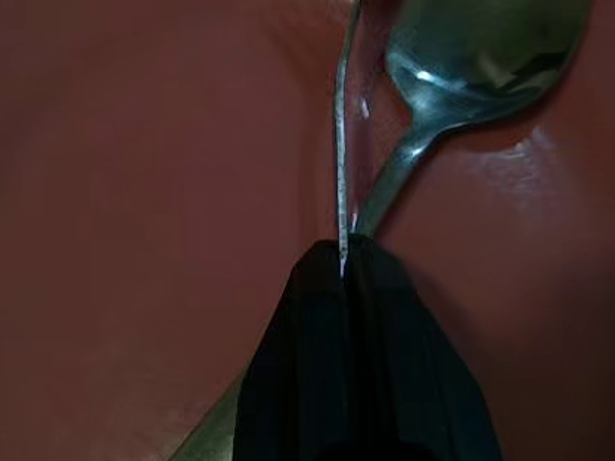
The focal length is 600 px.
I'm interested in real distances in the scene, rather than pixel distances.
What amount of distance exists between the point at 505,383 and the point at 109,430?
0.227 feet

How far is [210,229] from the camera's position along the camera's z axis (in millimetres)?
119

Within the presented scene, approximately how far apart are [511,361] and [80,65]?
4.34 inches

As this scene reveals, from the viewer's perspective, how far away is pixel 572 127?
11.5cm

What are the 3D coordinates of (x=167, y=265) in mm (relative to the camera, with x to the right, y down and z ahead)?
(-27, 7, 117)

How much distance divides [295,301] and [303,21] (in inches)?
3.12

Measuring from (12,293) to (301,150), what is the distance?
0.066 metres

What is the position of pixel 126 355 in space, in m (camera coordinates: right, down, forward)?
(-0.034, 0.023, 0.112)

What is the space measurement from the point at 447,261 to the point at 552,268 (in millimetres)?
18

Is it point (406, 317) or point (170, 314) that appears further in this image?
point (170, 314)

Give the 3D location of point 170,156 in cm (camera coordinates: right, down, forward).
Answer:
(-3.0, -1.6, 12.7)

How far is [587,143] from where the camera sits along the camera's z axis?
0.370 ft

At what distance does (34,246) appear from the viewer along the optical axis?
12.3 centimetres

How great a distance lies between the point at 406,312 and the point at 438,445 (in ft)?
0.066

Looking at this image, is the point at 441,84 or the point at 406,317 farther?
the point at 441,84

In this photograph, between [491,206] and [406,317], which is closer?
[406,317]

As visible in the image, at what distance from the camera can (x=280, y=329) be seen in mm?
81

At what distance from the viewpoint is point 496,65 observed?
127 millimetres

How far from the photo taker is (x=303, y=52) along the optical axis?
13.4cm

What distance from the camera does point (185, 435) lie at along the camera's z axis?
0.320 ft

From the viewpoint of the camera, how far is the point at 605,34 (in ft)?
0.373
